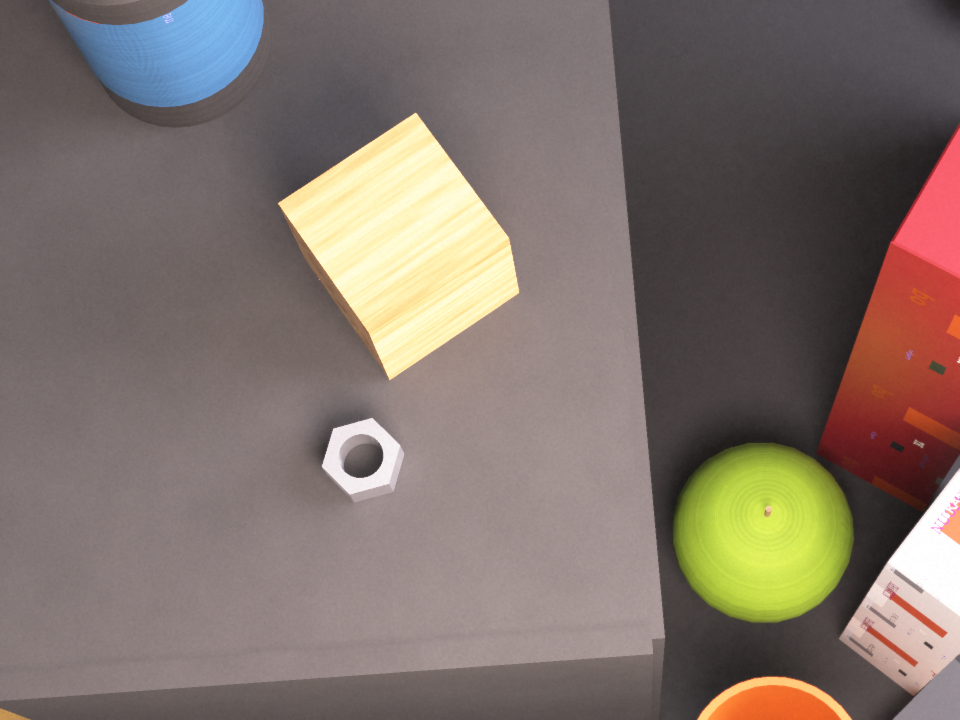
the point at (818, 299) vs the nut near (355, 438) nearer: the nut near (355, 438)
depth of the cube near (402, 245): 51.1 cm
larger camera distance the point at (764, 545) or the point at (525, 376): the point at (764, 545)
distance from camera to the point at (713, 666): 84.0 cm
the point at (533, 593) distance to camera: 52.6 cm
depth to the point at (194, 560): 53.6 cm
